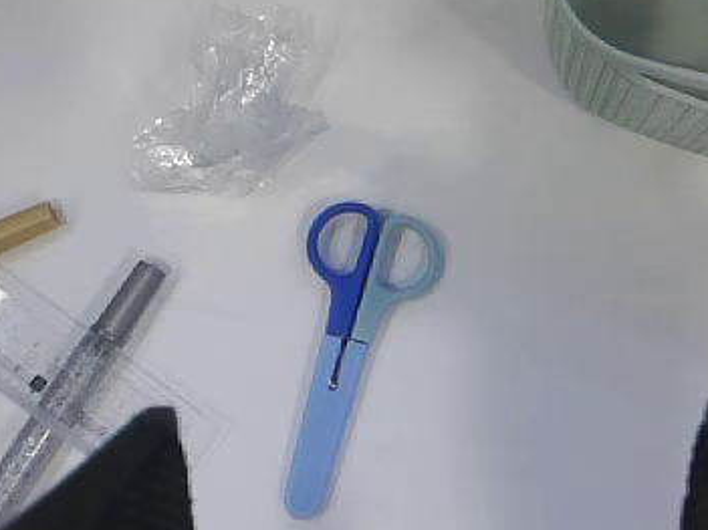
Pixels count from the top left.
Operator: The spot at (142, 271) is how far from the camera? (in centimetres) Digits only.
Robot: 39.9
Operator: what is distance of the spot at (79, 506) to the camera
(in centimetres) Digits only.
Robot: 9.6
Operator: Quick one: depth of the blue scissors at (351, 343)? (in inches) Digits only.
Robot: 15.4
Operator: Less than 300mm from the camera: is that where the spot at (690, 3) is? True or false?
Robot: False.
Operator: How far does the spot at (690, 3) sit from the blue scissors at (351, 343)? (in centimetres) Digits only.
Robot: 20.8
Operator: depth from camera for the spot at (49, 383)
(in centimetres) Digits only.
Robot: 38.9
